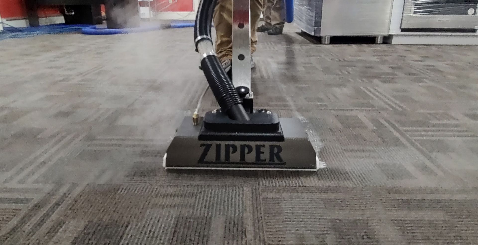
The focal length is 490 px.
- How wide do my fingers need to spread to hold the black hose near (223, 88)?
a) 0.04 meters
b) 0.06 meters
- b
- How much distance separates the camera from the black hose near (223, 88)?
a) 1.93 meters
b) 3.96 meters
c) 2.76 meters
d) 1.34 meters
- d
